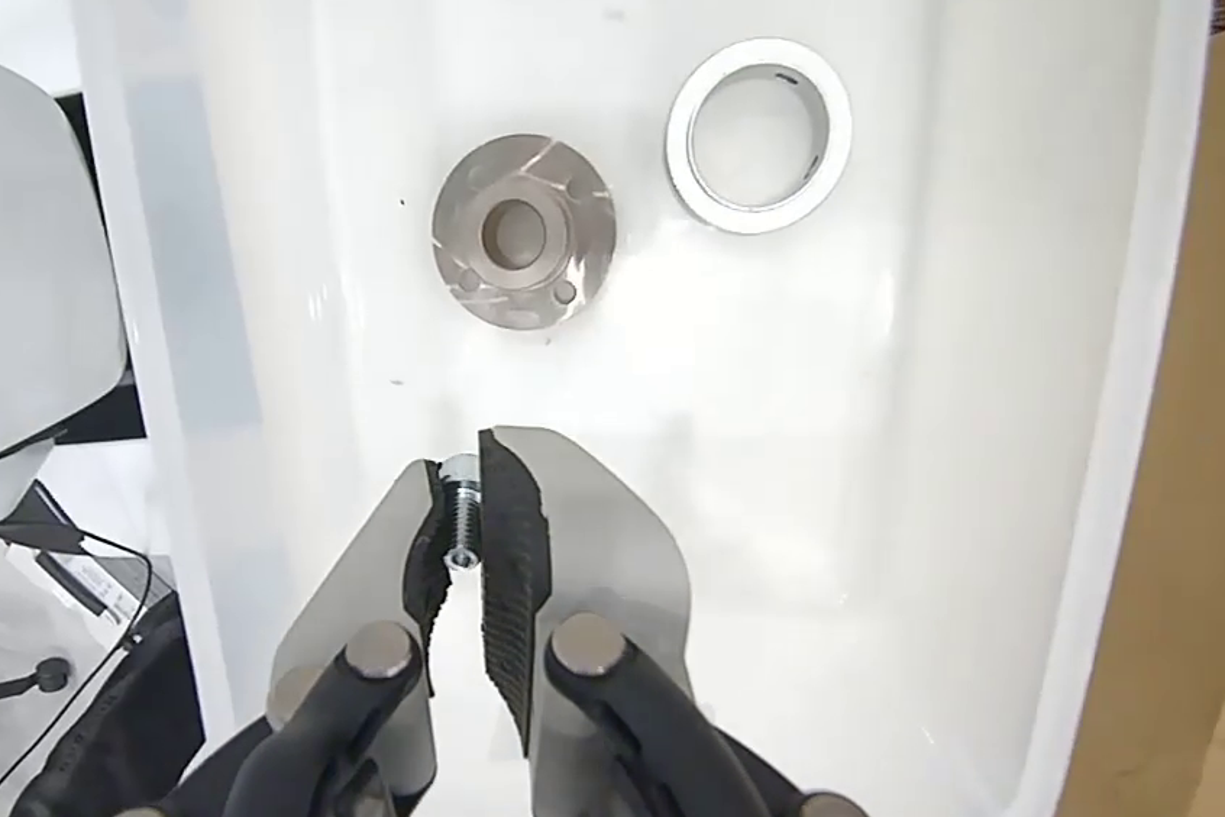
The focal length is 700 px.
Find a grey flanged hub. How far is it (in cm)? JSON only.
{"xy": [522, 232], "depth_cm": 19.4}
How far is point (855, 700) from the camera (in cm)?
24.7
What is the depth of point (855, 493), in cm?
22.2
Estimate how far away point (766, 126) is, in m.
0.191
